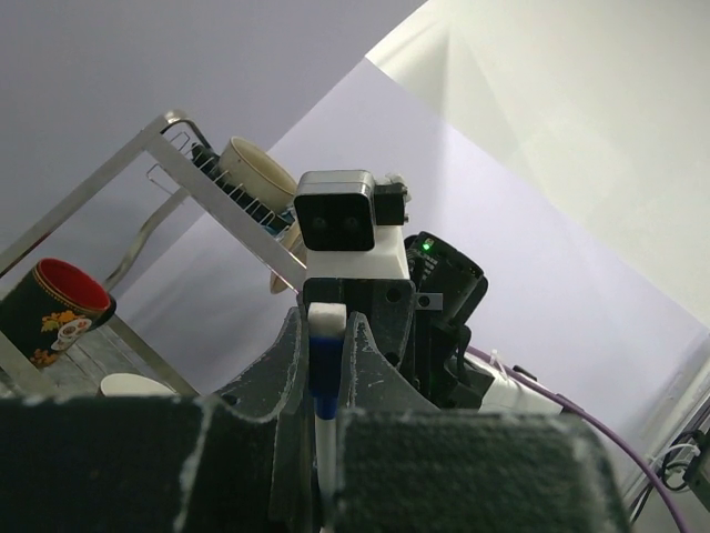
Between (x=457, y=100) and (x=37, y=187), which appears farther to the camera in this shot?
(x=457, y=100)

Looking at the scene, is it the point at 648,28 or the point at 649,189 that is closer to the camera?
the point at 649,189

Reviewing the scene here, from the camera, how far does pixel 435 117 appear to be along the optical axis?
3.474 feet

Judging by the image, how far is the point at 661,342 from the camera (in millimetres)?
879

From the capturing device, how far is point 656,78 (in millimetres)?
1063

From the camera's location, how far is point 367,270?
23.9 cm

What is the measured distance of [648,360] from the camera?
2.852ft

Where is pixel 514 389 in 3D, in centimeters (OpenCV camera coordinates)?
(15.1, 11.2, 40.6)

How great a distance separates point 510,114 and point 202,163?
30.05 inches

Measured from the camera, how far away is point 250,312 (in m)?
0.944

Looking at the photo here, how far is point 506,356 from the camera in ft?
2.897

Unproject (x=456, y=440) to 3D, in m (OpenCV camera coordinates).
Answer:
(0.008, 0.013, 0.032)

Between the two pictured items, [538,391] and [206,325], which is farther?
[206,325]

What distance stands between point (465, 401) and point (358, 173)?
19.4 centimetres

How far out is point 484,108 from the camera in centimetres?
106.9

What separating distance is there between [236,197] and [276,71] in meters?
0.401

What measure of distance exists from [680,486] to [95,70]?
3.482ft

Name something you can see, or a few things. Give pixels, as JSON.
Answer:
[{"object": "blue cap", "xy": [322, 372]}]
